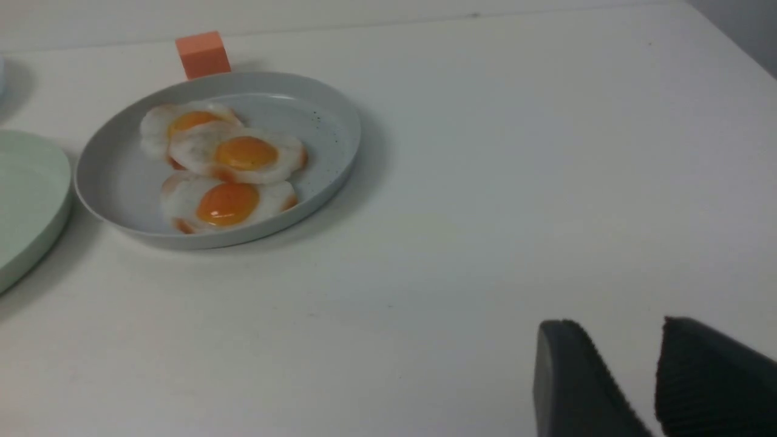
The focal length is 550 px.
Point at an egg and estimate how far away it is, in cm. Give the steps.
Position in the image: (233, 153)
Opposite edges: (171, 141), (304, 166)
Apparent span = sqrt((304 - 171)^2 + (166 - 141)^2) = 135 px
Actual span ≈ 9.1 cm
Distance = focal length * actual span / apparent span = 550 * 9.1 / 135 = 37.1 cm
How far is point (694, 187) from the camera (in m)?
0.35
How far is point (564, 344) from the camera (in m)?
0.10
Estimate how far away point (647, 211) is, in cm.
34.0
